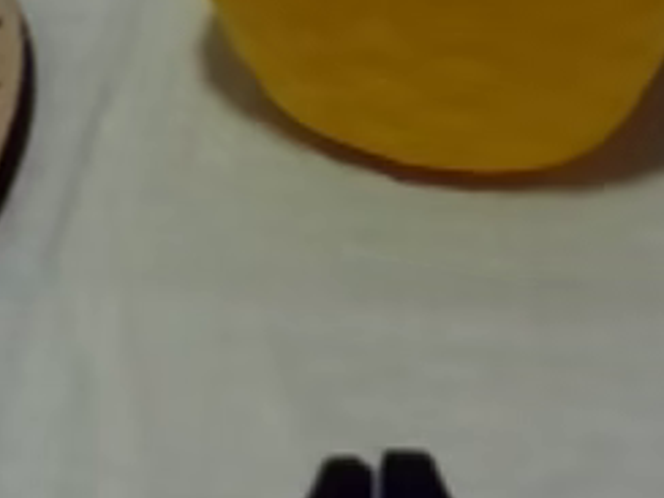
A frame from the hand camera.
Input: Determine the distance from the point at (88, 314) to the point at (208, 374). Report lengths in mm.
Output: About 46 millimetres.
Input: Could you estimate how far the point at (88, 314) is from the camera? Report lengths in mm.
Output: About 323 millimetres.
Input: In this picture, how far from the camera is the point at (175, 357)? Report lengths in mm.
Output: 310 millimetres, roughly.
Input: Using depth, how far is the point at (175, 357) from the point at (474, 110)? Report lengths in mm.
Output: The distance is about 115 millimetres.
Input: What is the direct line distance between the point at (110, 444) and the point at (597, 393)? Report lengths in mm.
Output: I'd say 139 millimetres.
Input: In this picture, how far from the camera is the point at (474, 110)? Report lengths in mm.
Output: 309 millimetres from the camera.
